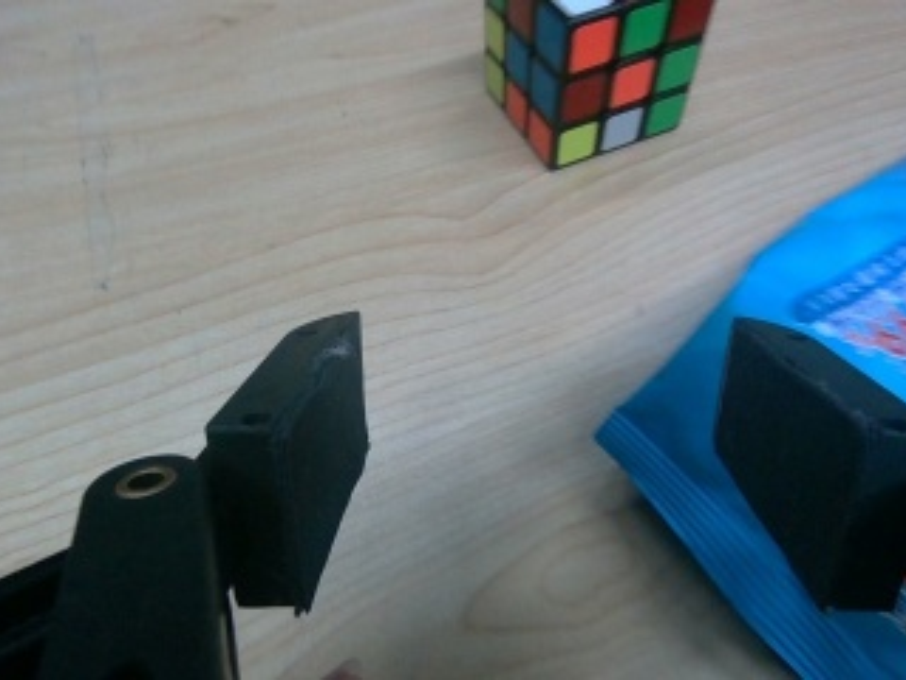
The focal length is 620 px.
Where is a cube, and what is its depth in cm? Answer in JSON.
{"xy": [593, 60], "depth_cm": 18.9}
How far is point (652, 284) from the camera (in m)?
0.20
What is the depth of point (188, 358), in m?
0.18
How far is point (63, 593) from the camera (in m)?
0.05
